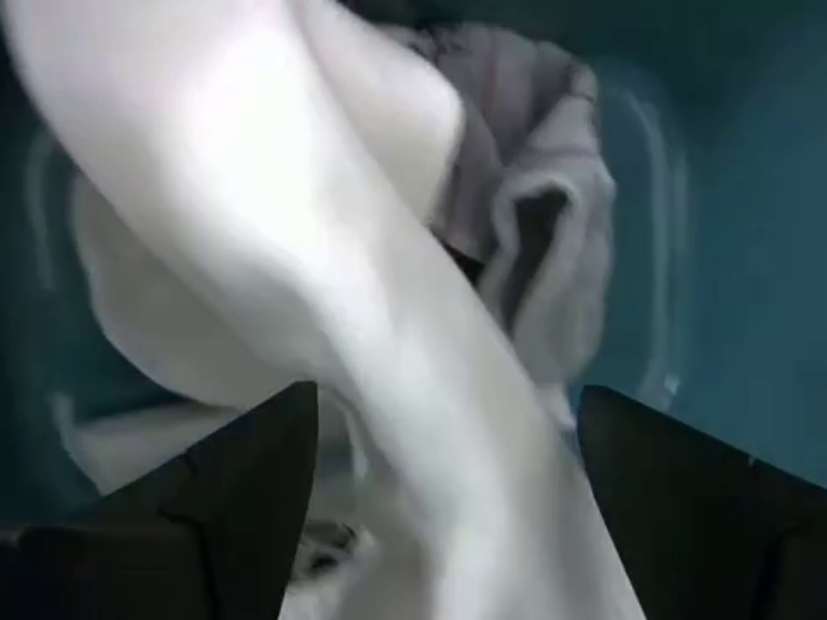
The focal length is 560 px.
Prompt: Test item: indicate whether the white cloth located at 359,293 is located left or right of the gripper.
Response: left

